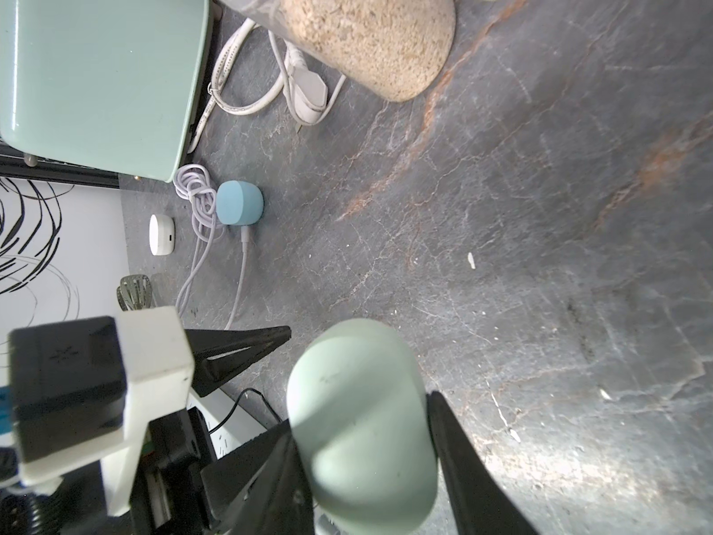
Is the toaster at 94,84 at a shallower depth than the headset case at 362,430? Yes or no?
no

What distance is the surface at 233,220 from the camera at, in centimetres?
About 34.5 centimetres.

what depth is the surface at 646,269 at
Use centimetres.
I'd estimate 13.3 centimetres.

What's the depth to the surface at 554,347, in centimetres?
Estimated at 15.4 centimetres.

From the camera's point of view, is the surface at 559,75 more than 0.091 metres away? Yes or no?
yes

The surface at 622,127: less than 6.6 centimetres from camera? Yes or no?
no

